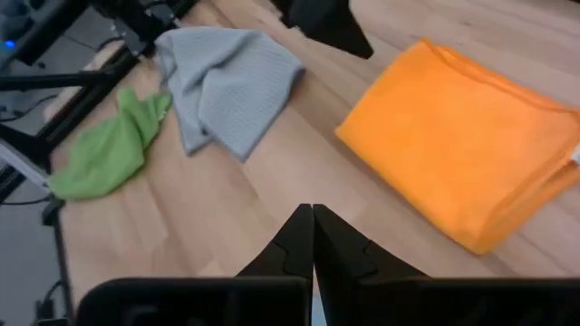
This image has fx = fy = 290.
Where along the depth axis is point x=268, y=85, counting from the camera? 43.0 cm
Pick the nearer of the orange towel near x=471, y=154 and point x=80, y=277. the orange towel near x=471, y=154
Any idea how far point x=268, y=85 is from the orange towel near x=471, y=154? 27.6 cm
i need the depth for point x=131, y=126 49.3 cm
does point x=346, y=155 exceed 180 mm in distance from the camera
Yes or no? yes
